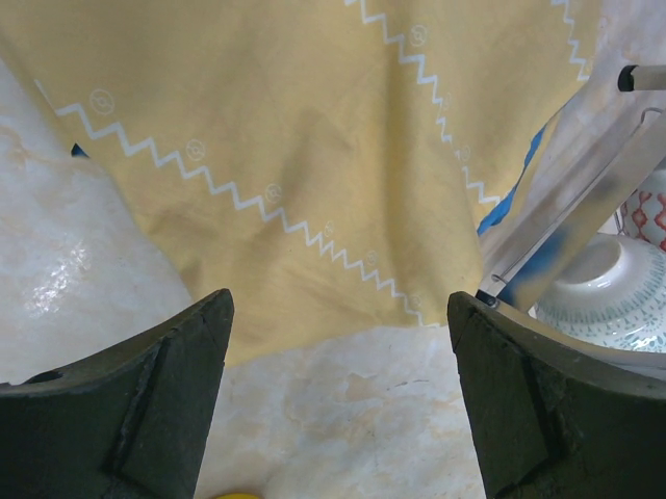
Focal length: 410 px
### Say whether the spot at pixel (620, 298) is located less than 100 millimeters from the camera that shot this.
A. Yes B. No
B

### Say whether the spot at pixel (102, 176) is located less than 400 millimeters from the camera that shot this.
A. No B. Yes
B

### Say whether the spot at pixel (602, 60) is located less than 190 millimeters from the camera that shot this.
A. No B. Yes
A

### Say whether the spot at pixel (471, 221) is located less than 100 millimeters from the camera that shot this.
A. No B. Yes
A

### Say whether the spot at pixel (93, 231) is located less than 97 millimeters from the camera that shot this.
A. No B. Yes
A

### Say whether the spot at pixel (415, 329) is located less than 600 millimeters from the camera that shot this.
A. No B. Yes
B

